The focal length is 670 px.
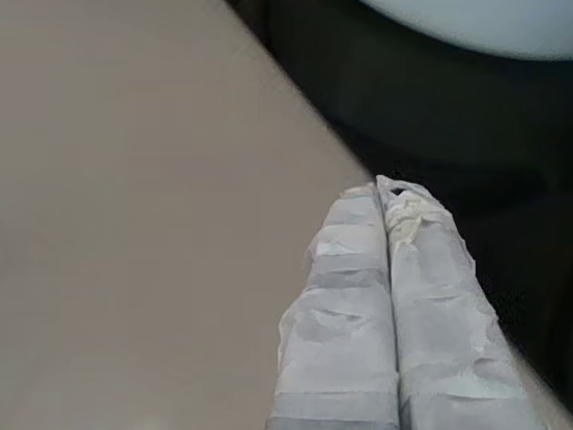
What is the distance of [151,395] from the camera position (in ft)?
0.949

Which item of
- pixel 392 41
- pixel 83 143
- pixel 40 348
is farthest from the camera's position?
pixel 392 41

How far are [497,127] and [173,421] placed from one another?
0.261 metres

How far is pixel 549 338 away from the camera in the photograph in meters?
0.322

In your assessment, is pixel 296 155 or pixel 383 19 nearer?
pixel 296 155

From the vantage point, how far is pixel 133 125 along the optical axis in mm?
380

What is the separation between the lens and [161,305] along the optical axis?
1.037 ft

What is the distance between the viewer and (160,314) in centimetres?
31.3

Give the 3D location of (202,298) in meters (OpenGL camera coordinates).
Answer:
(-0.039, -0.040, -0.320)

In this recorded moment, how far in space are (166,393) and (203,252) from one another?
0.075m

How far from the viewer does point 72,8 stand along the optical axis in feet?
1.415

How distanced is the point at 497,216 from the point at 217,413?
18.8 cm

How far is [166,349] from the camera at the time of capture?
303 millimetres

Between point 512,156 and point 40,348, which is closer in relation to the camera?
point 40,348

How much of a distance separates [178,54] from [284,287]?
17.4 cm

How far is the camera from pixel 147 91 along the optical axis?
39.6 centimetres

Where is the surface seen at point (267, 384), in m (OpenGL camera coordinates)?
(-0.008, -0.076, -0.297)
